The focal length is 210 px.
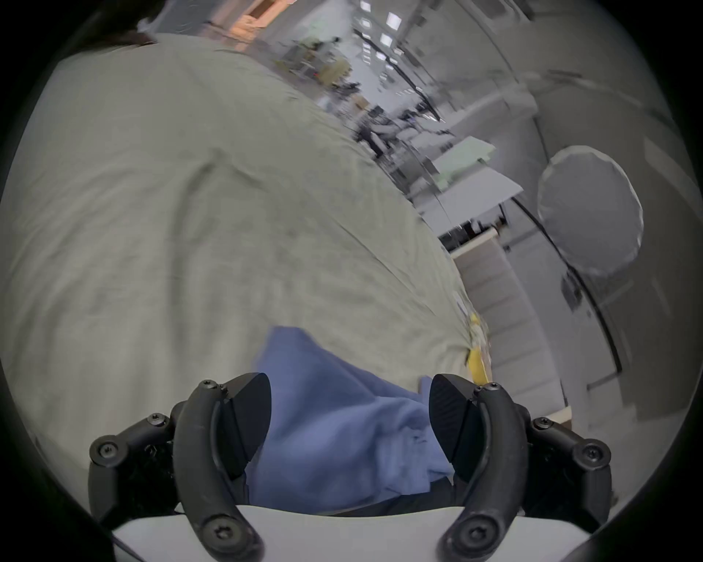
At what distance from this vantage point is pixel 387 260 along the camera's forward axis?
42.2 cm

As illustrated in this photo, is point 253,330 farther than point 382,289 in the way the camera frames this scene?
No

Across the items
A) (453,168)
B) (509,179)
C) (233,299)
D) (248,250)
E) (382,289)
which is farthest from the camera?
(453,168)

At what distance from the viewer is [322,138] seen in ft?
1.648

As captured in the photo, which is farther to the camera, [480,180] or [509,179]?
[480,180]

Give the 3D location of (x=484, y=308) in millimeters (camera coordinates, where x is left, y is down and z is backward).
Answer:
(-742, 149, -1009)

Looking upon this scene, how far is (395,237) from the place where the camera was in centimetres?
53.8

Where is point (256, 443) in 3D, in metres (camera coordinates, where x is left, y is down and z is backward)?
(0.045, 0.076, -0.072)

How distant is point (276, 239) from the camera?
213 millimetres

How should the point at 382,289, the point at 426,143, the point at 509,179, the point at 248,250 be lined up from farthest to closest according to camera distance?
the point at 426,143, the point at 509,179, the point at 382,289, the point at 248,250

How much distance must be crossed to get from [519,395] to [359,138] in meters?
4.213

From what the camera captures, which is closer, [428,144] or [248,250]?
[248,250]

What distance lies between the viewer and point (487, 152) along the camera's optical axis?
283.9cm

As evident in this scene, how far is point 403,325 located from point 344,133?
32.44 inches

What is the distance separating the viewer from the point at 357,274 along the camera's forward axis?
30.9 cm

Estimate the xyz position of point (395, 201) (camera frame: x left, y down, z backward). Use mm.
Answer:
(-169, -316, -766)

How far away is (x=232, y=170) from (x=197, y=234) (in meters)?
0.111

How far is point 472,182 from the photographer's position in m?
2.993

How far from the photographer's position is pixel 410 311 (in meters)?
0.403

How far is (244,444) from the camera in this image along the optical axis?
0.062 metres

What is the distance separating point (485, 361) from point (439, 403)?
75.9 centimetres

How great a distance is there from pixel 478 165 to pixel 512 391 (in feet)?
13.603

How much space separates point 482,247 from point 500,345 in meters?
0.666
